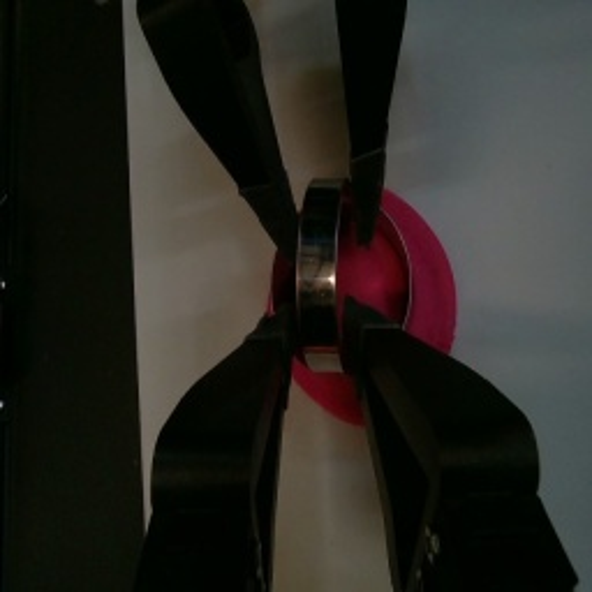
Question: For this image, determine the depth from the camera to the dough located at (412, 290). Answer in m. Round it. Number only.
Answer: 0.14

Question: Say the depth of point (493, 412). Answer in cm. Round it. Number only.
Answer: 8

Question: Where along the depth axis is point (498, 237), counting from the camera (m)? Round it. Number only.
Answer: 0.15

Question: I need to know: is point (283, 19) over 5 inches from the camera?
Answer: Yep.

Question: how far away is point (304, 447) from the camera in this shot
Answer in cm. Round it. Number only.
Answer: 16

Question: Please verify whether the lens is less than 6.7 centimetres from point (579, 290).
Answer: Nope.

